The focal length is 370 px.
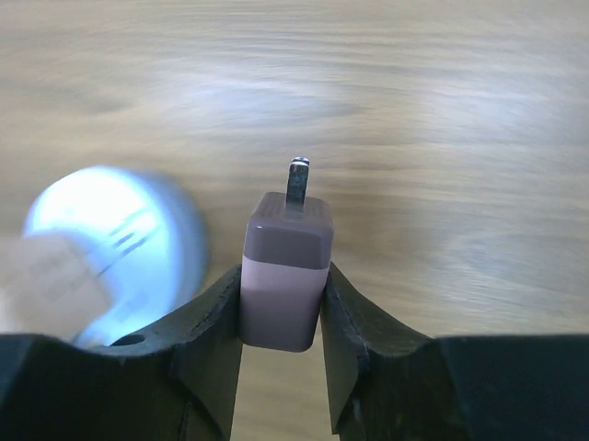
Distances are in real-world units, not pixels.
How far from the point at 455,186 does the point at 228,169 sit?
12.3cm

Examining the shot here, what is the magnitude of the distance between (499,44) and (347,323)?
6.10 inches

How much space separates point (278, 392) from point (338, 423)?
16.1cm

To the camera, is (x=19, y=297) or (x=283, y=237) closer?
(x=283, y=237)

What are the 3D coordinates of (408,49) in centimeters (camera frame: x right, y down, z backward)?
(5.4, -8.4, -17.3)

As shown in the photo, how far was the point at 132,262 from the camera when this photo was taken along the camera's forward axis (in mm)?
203

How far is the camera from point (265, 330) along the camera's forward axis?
4.74 inches

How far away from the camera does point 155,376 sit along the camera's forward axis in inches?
2.12

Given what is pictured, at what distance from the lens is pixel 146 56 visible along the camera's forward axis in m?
0.205

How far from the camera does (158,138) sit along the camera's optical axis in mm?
215

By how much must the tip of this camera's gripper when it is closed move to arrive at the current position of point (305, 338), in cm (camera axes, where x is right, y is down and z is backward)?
(0.8, 2.0, 2.7)

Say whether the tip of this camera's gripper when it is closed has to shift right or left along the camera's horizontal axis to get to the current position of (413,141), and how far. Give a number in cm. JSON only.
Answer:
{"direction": "right", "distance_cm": 6.4}

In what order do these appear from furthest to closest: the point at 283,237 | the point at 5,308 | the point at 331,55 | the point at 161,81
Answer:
the point at 161,81 → the point at 331,55 → the point at 5,308 → the point at 283,237

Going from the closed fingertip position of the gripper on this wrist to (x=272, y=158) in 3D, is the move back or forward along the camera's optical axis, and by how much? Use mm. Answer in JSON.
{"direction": "forward", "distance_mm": 53}

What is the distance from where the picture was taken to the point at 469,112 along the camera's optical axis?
17.4 centimetres

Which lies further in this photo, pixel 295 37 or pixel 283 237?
pixel 295 37

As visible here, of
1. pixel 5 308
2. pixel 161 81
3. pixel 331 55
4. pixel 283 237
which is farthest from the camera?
pixel 161 81

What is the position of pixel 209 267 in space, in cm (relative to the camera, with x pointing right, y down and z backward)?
(-5.4, 2.8, -22.8)

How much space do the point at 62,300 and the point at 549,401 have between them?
0.198 metres

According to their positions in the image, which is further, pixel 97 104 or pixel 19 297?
pixel 97 104

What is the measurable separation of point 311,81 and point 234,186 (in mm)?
72

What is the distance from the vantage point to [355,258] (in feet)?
0.671

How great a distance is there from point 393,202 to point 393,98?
2.07 inches

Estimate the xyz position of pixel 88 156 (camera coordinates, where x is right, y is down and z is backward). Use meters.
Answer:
(-0.132, -0.042, -0.230)

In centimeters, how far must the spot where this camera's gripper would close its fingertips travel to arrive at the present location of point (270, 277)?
3.6

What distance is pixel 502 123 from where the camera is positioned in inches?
6.75

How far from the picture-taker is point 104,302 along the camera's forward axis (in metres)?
0.198
